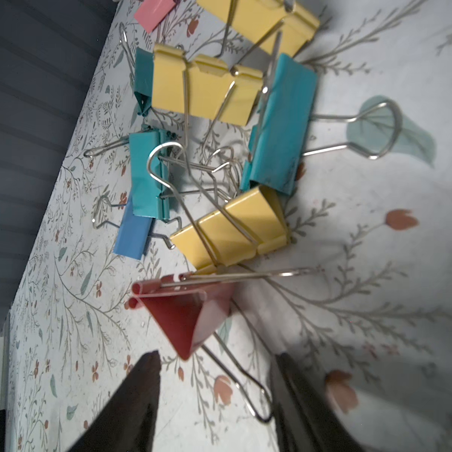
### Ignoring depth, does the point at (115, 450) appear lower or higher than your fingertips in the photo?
lower

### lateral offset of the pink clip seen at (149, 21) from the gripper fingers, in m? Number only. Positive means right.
-0.069

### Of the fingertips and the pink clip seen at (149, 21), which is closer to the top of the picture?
the pink clip seen at (149, 21)

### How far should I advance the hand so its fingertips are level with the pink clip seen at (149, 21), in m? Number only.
0.241

